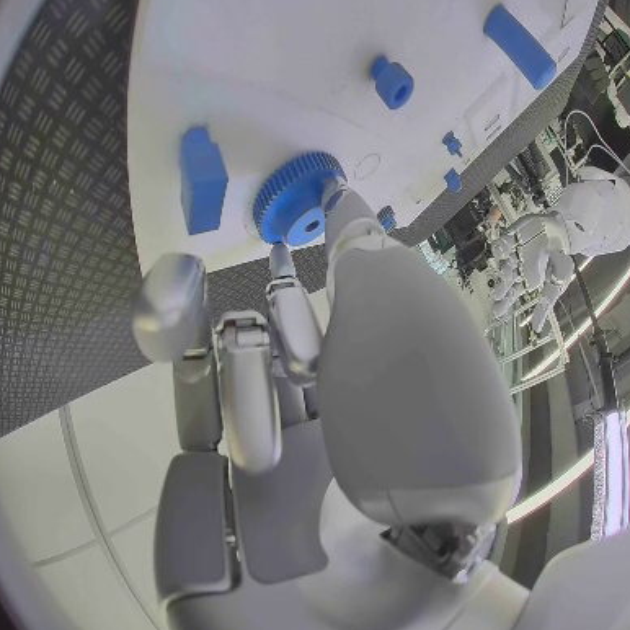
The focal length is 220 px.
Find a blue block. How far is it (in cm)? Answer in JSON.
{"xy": [204, 180], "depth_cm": 5.6}
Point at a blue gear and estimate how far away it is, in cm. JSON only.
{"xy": [286, 206], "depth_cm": 11.5}
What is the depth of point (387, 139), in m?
0.139
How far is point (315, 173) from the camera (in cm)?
11.0
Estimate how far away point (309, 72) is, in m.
0.071
